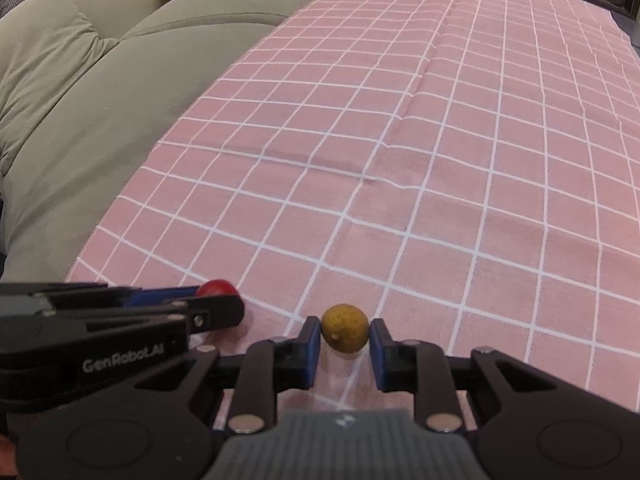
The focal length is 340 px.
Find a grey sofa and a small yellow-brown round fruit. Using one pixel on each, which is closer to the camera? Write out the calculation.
Grey sofa: pixel (80, 93), depth ≈ 47.3 cm
Small yellow-brown round fruit: pixel (344, 328), depth ≈ 14.1 cm
Compare the depths: 14.1 < 47.3
Closer: small yellow-brown round fruit
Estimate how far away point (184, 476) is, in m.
0.04
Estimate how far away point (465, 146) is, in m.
0.26
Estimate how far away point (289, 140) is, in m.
0.28
